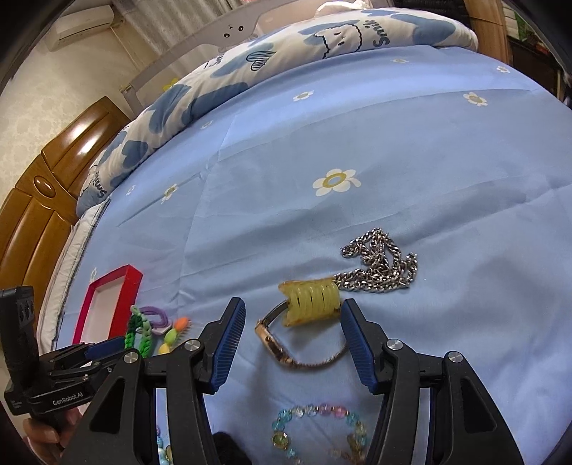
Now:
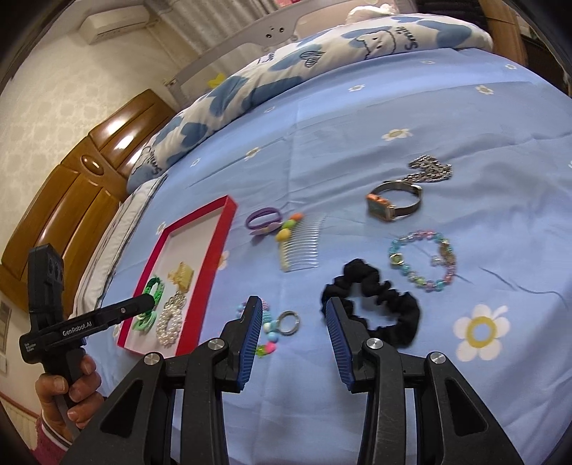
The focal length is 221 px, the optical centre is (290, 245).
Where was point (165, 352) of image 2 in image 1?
hidden
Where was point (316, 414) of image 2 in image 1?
out of view
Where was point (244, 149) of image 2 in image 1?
[166, 183]
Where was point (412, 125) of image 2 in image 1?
[363, 162]
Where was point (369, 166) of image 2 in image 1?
[281, 247]
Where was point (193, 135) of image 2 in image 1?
[133, 154]
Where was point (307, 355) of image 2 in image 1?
out of view
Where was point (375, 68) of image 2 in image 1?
[333, 68]
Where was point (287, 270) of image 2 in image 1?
hidden
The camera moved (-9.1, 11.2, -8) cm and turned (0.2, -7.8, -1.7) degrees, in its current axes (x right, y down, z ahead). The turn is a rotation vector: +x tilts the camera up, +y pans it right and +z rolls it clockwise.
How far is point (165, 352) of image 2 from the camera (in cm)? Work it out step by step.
Match in image 1: hidden, so can't triangulate
Depth ≈ 25.1 cm
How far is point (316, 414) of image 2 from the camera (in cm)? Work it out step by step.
Match in image 1: out of view, so can't triangulate
Depth ≈ 13.3 cm
